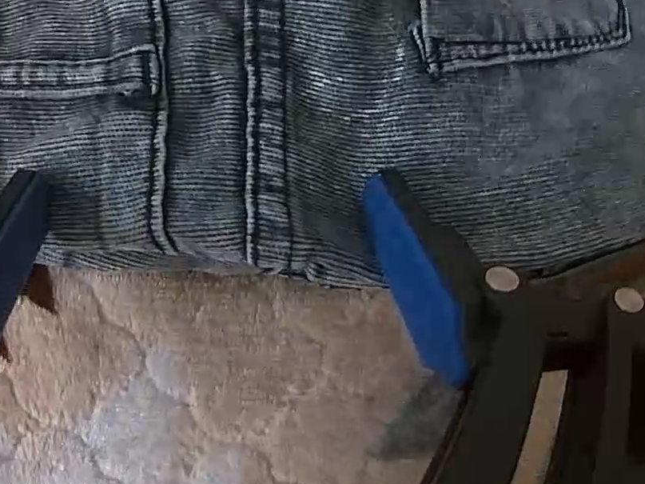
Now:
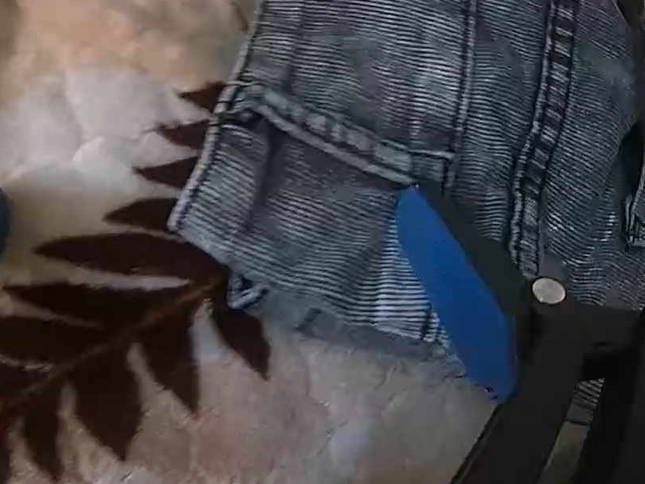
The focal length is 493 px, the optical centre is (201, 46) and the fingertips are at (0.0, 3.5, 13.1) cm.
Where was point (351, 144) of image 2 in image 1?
[41, 81]
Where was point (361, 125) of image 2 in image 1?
[54, 58]
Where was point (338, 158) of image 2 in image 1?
[35, 99]
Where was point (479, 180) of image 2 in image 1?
[193, 60]
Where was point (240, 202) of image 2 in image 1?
out of view
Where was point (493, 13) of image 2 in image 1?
out of view
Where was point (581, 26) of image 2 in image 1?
out of view
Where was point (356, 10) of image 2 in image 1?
out of view
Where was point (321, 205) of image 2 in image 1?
[34, 151]
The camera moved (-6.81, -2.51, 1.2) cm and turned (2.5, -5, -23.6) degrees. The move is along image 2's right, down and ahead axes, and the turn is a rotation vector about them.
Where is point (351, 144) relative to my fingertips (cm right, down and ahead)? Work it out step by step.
In image 1: (41, 81)
Lens distortion: small
Without the rotation = (41, 81) rotated by (-2.5, 5, 23.6) degrees = (81, 44)
Disparity in x = 81 - 351 = -270 px
Pixels from centre = 81 - 201 = -120 px
Depth = (focal length × move right - pixels from centre × move ahead) / disparity = (493 × (-6.81) - (-120) × 1.2) / (-270) = (-3357.33 - (-144)) / (-270) = -3213.33 / (-270) = 11.9 cm
Right of the camera ≈ 3.8 cm
Down from the camera ≈ 2.5 cm
Offset = (right, down, depth) - fingertips = (3.8, 2.5, 11.9) - (0.0, 3.5, 13.1) = (3.8, -1.0, -1.2) cm
Between the fingers? maybe
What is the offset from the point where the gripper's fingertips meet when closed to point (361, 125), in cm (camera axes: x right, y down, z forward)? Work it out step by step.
In image 1: (54, 58)
Lens distortion: small
Without the rotation = (54, 58) rotated by (-2.5, 5, 23.6) degrees = (102, 29)
Disparity in x = 102 - 361 = -259 px
Pixels from centre = 102 - 201 = -99 px
Depth = (focal length × move right - pixels from centre × move ahead) / disparity = (493 × (-6.81) - (-99) × 1.2) / (-259) = (-3357.33 - (-118.8)) / (-259) = -3238.53 / (-259) = 12.5 cm
Right of the camera ≈ 4.3 cm
Down from the camera ≈ 2.1 cm
Offset = (right, down, depth) - fingertips = (4.3, 2.1, 12.5) - (0.0, 3.5, 13.1) = (4.3, -1.4, -0.6) cm
Between the fingers? maybe
